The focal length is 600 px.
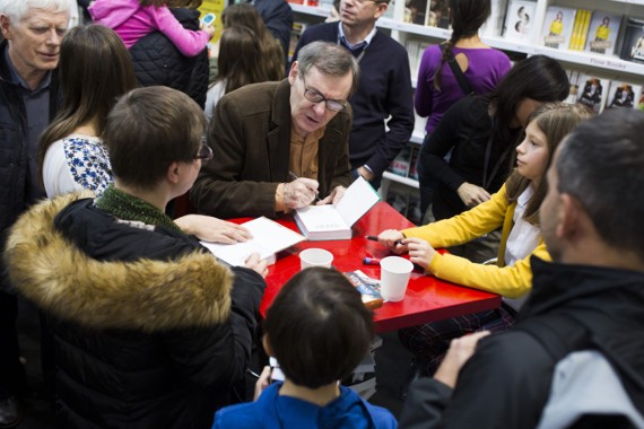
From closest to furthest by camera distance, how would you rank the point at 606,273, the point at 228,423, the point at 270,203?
the point at 606,273, the point at 228,423, the point at 270,203

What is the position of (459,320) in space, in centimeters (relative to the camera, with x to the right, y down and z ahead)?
(53, 40, 228)

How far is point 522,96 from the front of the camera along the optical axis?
8.31ft

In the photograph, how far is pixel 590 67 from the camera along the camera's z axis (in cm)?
401

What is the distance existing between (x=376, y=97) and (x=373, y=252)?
1428 millimetres

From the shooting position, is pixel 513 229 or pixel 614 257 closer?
pixel 614 257

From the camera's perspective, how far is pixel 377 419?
133 centimetres

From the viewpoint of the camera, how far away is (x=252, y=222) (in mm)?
2125

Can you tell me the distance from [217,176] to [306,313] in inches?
50.4

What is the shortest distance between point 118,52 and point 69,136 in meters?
0.31

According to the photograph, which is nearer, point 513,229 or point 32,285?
point 32,285

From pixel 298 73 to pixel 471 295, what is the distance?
1.06 metres

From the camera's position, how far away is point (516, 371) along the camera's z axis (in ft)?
2.82

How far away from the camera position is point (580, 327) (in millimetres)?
874

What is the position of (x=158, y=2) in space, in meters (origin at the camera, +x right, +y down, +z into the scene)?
(-0.87, -1.13, 3.19)

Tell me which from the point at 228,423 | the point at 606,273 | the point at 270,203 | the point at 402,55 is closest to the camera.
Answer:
the point at 606,273

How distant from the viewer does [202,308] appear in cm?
129

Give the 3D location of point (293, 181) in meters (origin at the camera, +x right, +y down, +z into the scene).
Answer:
(-0.11, -0.13, 2.38)

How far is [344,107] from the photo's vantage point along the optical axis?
7.81ft

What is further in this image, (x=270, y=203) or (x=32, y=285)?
(x=270, y=203)

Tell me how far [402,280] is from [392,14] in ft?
11.1

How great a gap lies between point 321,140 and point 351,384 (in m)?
1.05

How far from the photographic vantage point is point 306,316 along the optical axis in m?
1.20
